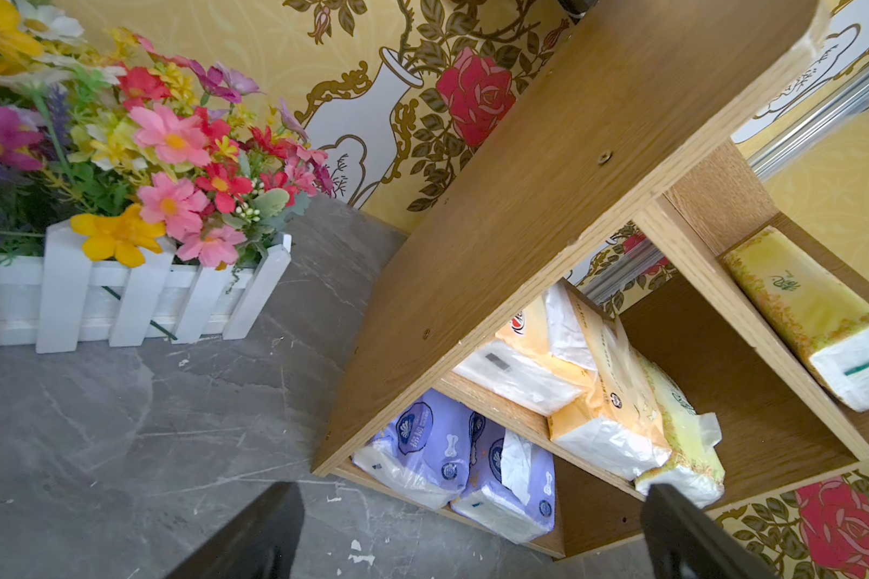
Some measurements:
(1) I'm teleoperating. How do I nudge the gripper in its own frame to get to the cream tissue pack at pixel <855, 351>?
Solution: Right: 26.8 centimeters, down: 5.5 centimeters, forward: 14.4 centimeters
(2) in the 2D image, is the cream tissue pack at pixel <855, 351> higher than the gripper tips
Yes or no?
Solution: Yes
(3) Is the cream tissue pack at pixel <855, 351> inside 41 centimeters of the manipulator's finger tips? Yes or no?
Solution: Yes
